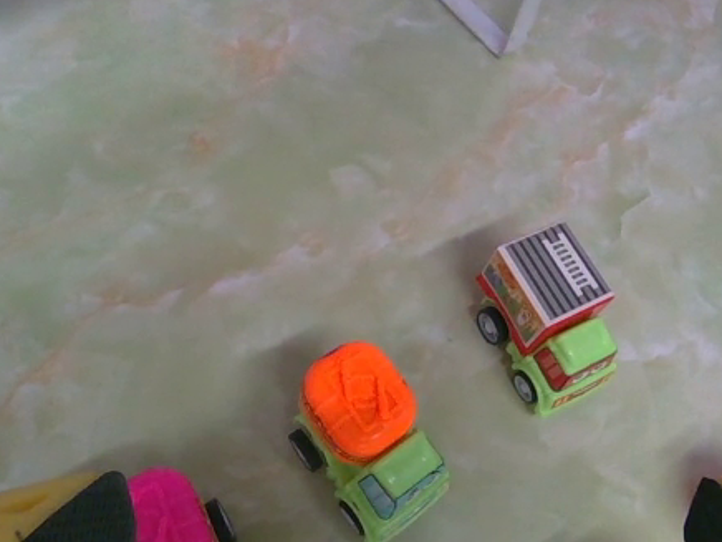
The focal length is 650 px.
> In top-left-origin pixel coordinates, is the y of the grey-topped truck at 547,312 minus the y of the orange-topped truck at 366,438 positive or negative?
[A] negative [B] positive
A
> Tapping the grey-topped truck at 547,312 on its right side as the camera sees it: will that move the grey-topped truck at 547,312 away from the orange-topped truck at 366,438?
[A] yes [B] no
B
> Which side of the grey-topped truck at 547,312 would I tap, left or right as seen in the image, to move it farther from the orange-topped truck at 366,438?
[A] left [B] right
A
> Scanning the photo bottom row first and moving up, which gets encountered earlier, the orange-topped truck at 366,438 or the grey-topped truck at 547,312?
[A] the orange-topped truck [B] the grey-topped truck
A
